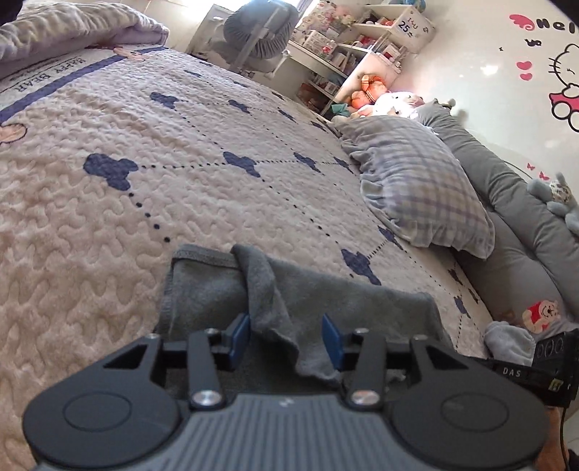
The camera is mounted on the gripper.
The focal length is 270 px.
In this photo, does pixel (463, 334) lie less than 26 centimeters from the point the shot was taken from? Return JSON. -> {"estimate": false}
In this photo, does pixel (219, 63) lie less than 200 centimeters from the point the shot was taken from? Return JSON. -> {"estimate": true}
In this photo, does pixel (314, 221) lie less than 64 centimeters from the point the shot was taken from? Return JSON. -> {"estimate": true}
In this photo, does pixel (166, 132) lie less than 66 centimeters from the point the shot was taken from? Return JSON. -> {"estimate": true}
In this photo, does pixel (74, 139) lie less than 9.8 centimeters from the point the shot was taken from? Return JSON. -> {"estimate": false}
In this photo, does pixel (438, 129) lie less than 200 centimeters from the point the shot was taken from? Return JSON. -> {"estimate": true}
